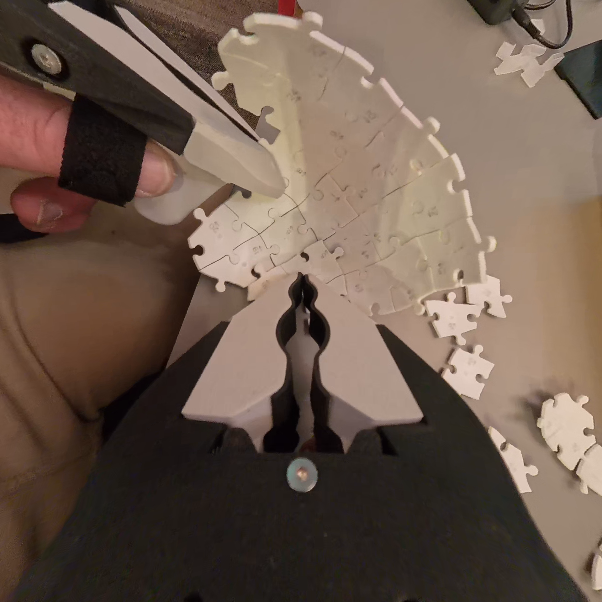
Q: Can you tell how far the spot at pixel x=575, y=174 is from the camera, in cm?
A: about 20.9 cm
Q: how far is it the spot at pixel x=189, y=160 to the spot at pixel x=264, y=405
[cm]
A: about 9.6 cm
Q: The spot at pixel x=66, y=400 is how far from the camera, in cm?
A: about 18.1 cm
